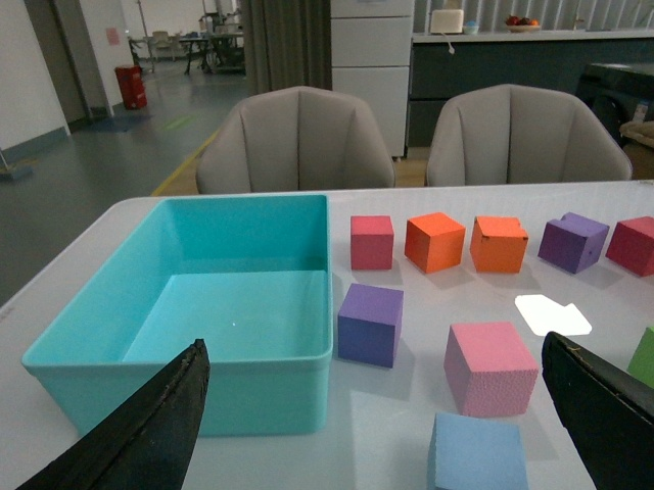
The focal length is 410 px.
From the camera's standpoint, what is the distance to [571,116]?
1.008 m

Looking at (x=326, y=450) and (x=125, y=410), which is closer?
(x=125, y=410)

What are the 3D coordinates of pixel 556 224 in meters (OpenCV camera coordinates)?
(0.324, -0.038, 0.571)

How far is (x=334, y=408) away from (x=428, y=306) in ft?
0.642

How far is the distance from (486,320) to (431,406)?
6.17 inches

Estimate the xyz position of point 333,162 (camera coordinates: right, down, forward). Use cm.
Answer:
(1.8, -22.2, 102.4)

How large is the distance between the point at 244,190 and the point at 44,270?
0.508 metres

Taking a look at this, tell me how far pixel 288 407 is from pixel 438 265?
0.329 metres

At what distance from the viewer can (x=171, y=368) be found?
0.087 m

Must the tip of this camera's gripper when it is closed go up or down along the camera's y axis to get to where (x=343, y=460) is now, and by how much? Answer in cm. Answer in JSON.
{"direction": "down", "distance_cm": 15.5}

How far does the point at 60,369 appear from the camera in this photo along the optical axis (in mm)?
300

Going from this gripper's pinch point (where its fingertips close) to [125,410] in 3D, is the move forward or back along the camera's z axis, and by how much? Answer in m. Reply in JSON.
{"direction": "back", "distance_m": 0.027}

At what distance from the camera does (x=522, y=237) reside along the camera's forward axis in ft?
1.771

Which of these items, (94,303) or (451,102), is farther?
(451,102)

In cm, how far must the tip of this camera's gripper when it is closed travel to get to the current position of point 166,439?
4.9

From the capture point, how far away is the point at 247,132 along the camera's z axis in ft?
3.351

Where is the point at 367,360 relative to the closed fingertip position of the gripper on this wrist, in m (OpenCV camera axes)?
(0.034, 0.093, 0.324)

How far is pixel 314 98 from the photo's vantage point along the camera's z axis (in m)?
1.026

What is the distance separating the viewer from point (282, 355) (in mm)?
447

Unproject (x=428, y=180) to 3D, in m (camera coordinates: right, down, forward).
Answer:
(0.244, -0.170, 0.976)

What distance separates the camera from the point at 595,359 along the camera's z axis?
8.6cm

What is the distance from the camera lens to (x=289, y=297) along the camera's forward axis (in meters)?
0.538

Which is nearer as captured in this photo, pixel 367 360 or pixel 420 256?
pixel 367 360

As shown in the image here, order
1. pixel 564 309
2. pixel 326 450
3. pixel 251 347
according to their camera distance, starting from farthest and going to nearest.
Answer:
pixel 564 309 → pixel 251 347 → pixel 326 450

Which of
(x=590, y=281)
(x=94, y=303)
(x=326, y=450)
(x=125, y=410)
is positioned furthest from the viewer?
(x=590, y=281)

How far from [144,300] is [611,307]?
1.906 feet

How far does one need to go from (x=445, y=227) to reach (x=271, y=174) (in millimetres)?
597
